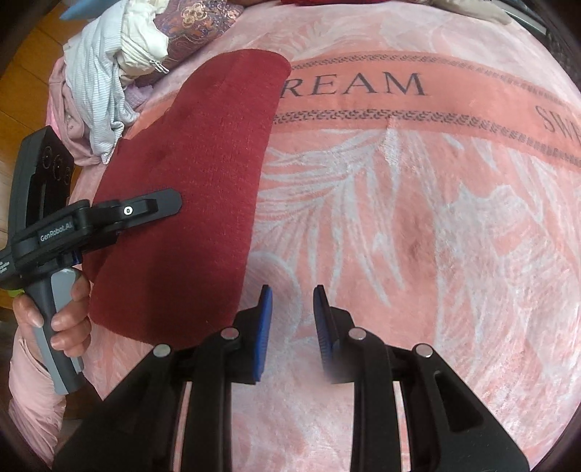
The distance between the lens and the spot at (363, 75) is 7.2 in.
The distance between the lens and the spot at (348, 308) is 5.6 in.
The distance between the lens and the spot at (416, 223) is 5.4 in.
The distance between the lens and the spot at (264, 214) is 7.2 in.
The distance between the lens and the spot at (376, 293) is 5.4 in.
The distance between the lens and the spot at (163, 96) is 13.9 in.
